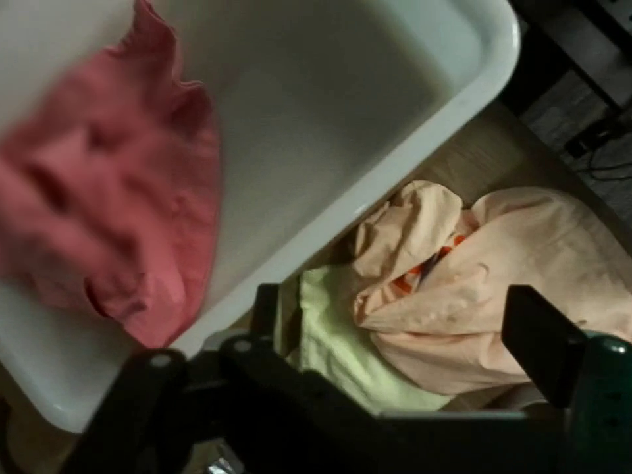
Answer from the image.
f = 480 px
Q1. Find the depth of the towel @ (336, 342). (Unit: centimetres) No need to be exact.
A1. 57 centimeters

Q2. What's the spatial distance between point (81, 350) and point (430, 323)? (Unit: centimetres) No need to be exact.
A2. 36 centimeters

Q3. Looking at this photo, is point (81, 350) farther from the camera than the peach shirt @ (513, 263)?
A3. no

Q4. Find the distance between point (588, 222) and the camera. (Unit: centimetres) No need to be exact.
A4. 56 centimeters

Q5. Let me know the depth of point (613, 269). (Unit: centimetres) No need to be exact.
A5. 56 centimeters

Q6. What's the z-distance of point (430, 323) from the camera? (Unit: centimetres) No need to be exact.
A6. 54 centimeters

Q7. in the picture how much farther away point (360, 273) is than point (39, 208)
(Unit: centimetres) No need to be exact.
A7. 26 centimeters

